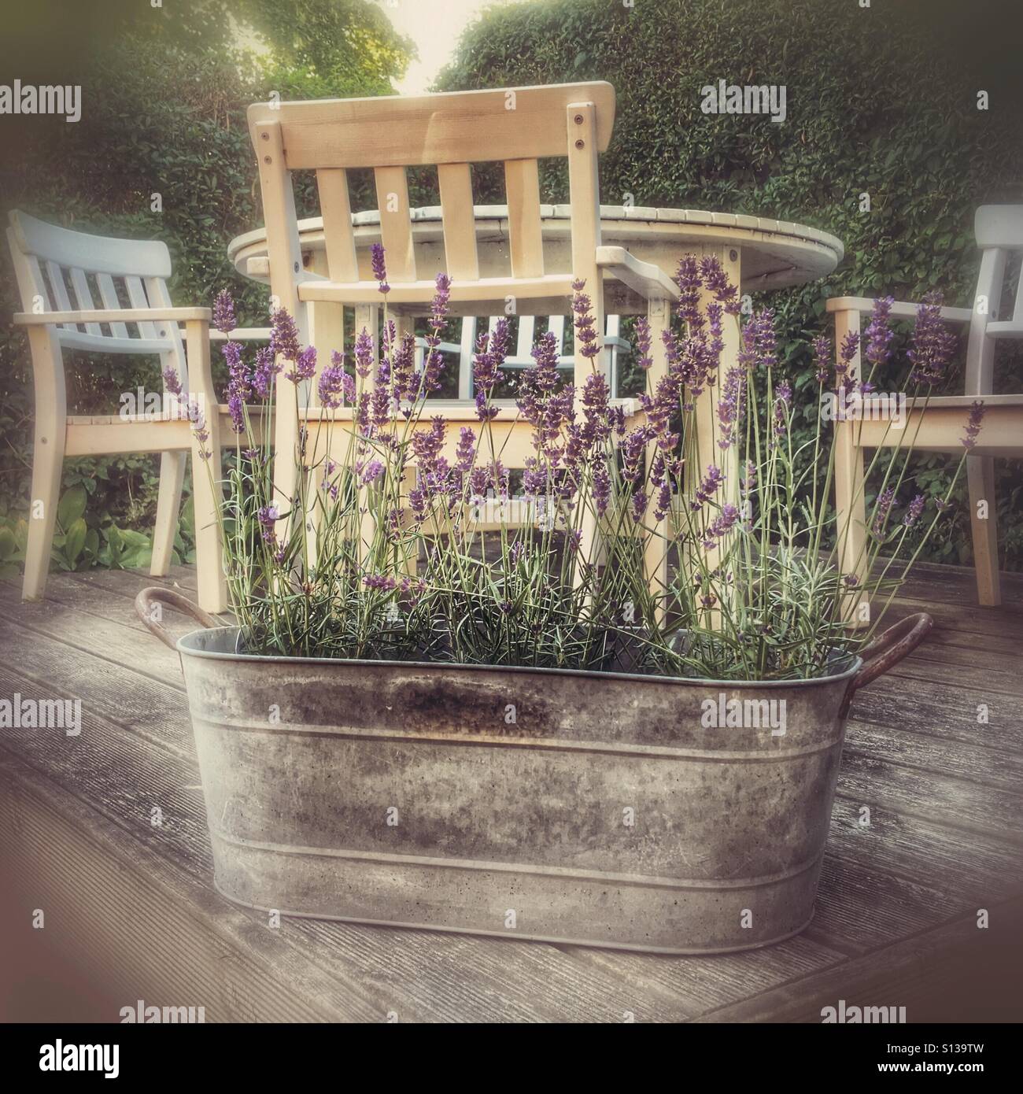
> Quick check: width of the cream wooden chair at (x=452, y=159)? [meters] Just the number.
0.66
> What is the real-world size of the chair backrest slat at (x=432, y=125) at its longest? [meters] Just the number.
0.49
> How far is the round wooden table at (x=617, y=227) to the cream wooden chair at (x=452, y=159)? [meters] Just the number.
0.56
